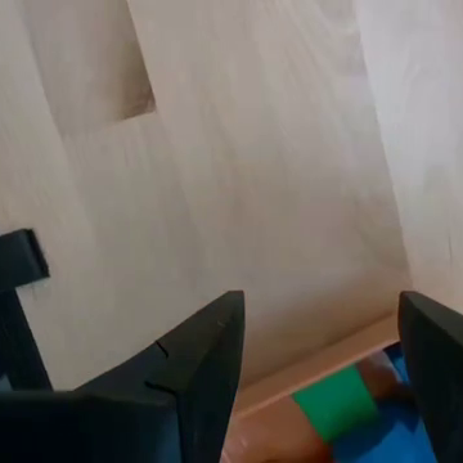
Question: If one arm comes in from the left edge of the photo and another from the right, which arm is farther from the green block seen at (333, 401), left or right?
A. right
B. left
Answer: B.

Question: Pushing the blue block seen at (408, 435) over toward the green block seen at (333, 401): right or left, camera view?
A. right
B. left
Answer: B.

